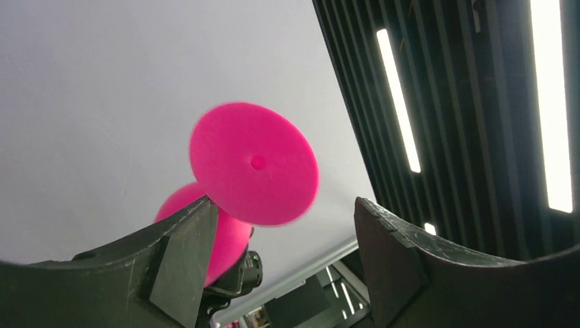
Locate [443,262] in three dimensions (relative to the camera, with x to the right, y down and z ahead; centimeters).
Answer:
(3.4, 2.1, 6.4)

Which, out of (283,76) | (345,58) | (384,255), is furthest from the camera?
(345,58)

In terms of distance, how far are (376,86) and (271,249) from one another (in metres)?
1.949

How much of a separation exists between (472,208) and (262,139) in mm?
2382

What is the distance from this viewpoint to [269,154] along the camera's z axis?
0.462ft

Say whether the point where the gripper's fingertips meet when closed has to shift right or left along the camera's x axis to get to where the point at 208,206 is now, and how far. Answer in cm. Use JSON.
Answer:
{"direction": "left", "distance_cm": 3.4}

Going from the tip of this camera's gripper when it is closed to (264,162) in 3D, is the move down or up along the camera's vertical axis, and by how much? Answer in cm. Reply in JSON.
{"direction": "up", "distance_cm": 1.9}

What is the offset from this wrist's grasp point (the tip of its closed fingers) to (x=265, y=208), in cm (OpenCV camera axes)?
(-0.8, 0.2, -0.8)

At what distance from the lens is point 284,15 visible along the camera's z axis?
2.441 ft

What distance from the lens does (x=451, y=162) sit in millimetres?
2090

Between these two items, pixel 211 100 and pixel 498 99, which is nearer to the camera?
pixel 211 100

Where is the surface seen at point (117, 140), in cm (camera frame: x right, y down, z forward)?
(-38.8, -5.5, 65.8)

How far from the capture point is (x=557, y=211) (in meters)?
1.604

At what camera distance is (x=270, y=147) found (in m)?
0.141

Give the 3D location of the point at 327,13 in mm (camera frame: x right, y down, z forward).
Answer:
(323, -1322, 2562)

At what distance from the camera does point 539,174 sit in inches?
63.48

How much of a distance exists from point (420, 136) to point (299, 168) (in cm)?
232.7

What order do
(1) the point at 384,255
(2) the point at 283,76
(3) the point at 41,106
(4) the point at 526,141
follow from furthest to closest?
(4) the point at 526,141 → (2) the point at 283,76 → (3) the point at 41,106 → (1) the point at 384,255

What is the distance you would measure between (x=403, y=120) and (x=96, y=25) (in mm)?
2078

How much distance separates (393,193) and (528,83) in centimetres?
151.7

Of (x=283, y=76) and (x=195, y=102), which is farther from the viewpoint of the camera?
(x=283, y=76)

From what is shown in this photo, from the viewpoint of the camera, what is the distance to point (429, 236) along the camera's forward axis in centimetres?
9.1

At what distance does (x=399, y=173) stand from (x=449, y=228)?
59.2 cm

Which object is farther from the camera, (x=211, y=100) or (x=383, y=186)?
(x=383, y=186)

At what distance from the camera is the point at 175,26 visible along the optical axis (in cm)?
66.5

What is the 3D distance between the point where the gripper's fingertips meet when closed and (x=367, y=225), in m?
0.045

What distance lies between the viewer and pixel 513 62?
58.98 inches
